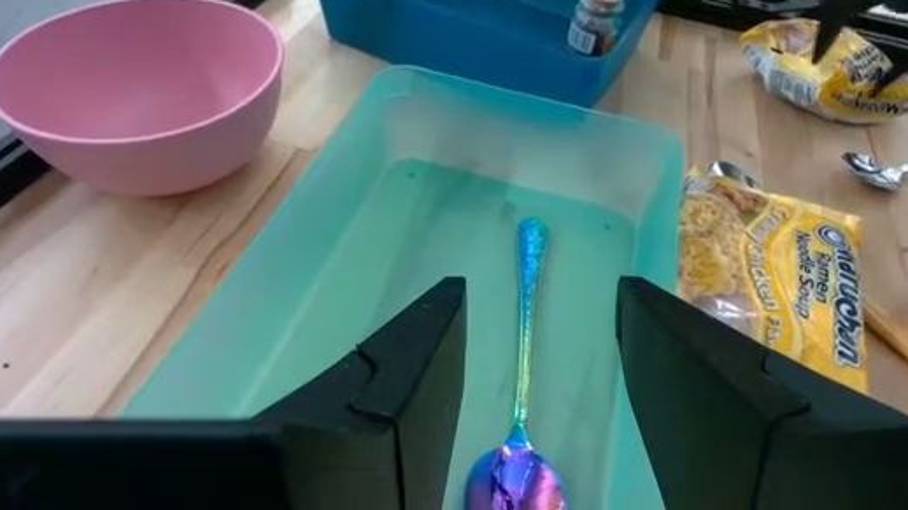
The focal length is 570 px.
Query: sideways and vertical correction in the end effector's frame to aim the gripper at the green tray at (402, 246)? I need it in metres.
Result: Left: 0.065 m, then down: 0.085 m
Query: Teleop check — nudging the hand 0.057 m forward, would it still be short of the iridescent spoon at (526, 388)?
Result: Yes
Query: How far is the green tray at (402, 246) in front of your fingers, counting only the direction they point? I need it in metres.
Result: 0.210 m
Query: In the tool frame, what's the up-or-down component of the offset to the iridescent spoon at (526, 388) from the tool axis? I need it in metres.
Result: Down: 0.128 m
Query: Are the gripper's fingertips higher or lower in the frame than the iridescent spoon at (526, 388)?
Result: Higher
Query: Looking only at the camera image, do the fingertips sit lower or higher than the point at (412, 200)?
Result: Lower
